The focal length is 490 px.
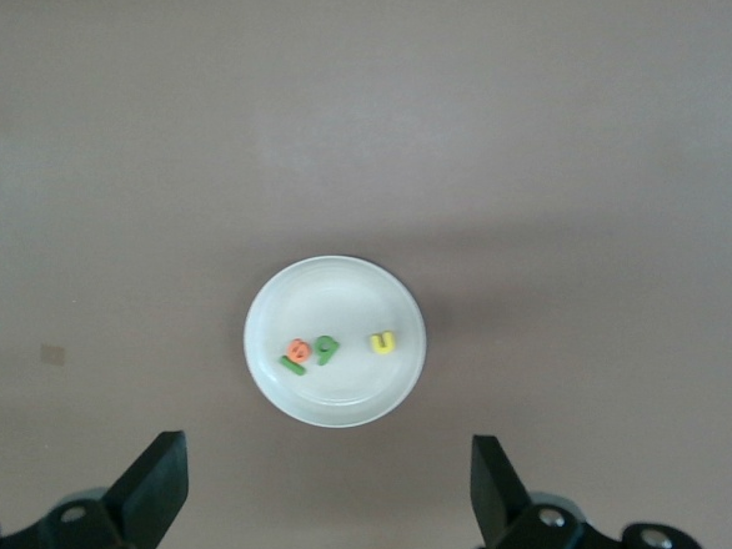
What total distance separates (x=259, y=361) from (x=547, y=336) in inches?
12.79

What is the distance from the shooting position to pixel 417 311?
0.521 m

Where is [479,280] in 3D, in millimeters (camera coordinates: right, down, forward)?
(125, 6, 534)

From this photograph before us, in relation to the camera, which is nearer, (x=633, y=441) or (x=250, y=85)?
(x=250, y=85)

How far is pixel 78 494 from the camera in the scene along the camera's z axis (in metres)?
0.610

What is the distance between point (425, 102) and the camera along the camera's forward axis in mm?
502

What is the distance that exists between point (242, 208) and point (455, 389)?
31.6 centimetres

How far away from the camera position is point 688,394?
544 millimetres

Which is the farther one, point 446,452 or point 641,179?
point 446,452

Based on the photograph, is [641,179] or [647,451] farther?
[647,451]

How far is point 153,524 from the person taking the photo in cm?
12.6

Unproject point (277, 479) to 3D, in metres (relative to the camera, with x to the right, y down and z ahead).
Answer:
(-0.108, 0.251, 0.591)

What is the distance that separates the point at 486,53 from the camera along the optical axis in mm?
490

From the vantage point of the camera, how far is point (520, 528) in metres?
0.102

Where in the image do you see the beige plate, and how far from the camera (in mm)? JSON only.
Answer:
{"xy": [332, 291], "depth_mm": 540}

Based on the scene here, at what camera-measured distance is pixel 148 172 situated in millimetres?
529

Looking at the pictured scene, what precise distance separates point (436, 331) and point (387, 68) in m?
0.288

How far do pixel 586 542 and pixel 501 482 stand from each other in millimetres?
23
